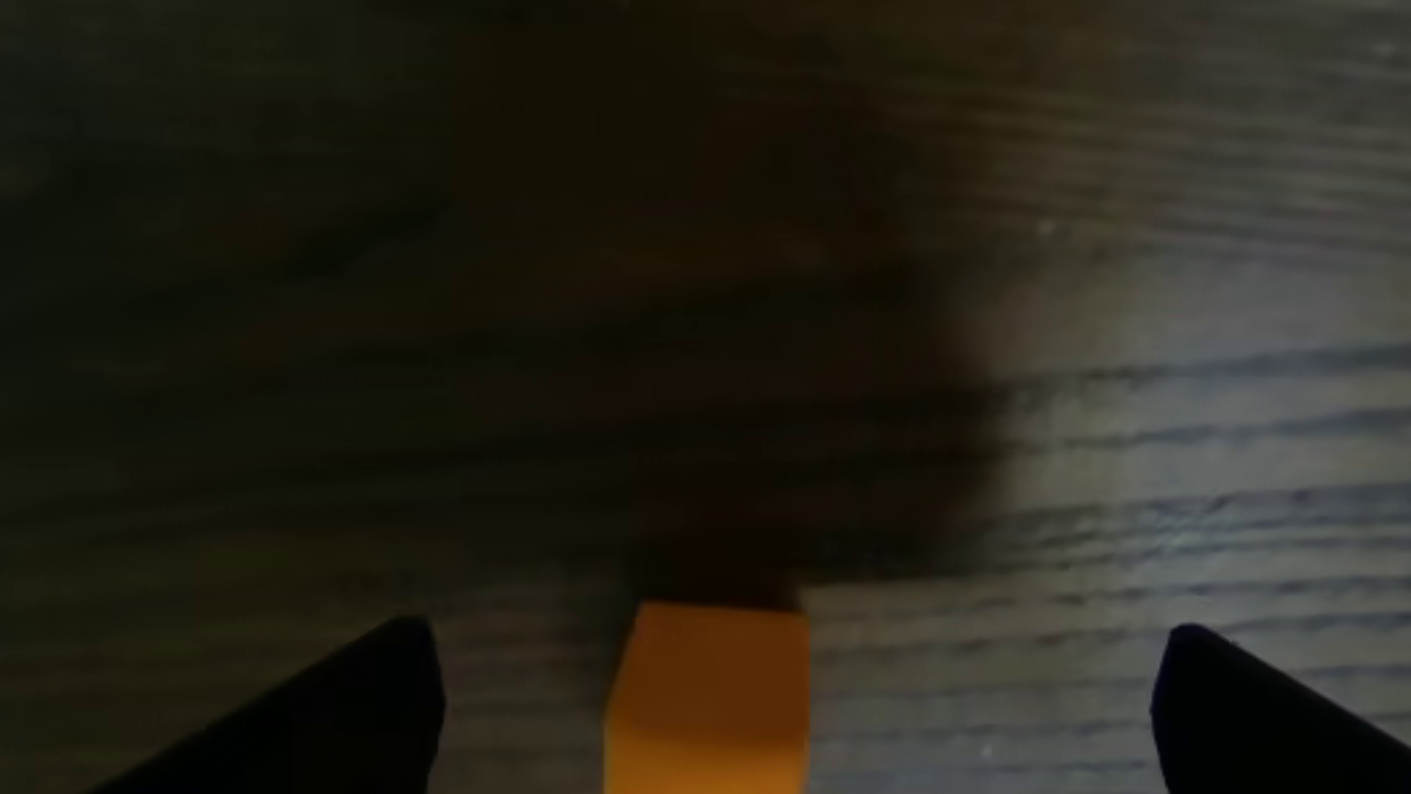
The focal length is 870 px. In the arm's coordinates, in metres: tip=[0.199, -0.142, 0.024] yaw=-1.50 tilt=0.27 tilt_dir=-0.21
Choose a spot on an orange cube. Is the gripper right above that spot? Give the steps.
Orange cube: at (712, 717)
Spot straight below the gripper: (784, 544)
Gap right in the picture ~ -0.009 m
Gap up in the picture ~ -0.011 m
Picture right, in the arm's axes = (cos(yaw), sin(yaw)) = (cos(-1.50), sin(-1.50)) = (0.071, -0.997)
Picture up, in the arm's axes = (-sin(yaw), cos(yaw)) = (0.997, 0.071)
Move = gap right * picture right + gap up * picture up = -0.009 * (0.071, -0.997) + (-0.011) * (0.997, 0.071) = (-0.012, 0.008) m
Goal = tip + move = (0.199, -0.142) + (-0.012, 0.008) = (0.187, -0.134) m
Length of the move = sqrt((-0.012)**2 + 0.008**2) = 0.014 m
Lined up (within 0.02 m)? 0.014 < 0.02, so yes
